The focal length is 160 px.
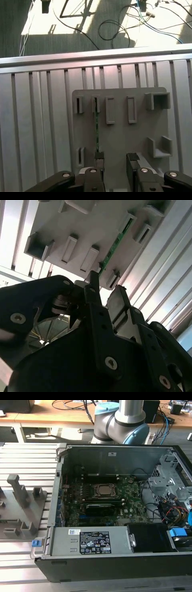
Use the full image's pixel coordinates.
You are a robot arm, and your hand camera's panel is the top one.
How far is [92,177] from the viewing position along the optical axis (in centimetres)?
10.0

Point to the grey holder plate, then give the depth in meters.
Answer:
[138, 132], 0.338 meters

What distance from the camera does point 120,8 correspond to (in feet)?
3.97

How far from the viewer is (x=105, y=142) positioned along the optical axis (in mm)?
341

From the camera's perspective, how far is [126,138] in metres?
0.34

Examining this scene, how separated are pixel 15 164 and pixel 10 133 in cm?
7.1

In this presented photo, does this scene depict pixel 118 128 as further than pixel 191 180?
Yes

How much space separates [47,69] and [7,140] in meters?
0.18

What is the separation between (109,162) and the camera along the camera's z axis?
338 mm

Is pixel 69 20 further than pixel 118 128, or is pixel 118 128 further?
pixel 69 20

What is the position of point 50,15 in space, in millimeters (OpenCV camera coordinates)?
(-351, -617, 1242)

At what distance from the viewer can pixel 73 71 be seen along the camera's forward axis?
0.36 meters

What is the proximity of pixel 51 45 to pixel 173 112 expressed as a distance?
111.1 cm

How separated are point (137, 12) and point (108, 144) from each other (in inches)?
46.39

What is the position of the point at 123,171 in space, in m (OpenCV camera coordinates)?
(0.060, 0.165, 0.337)

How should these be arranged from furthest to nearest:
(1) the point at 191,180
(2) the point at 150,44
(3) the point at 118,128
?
(2) the point at 150,44 > (3) the point at 118,128 > (1) the point at 191,180

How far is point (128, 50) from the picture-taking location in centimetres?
35.4

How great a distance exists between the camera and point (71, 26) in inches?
48.47
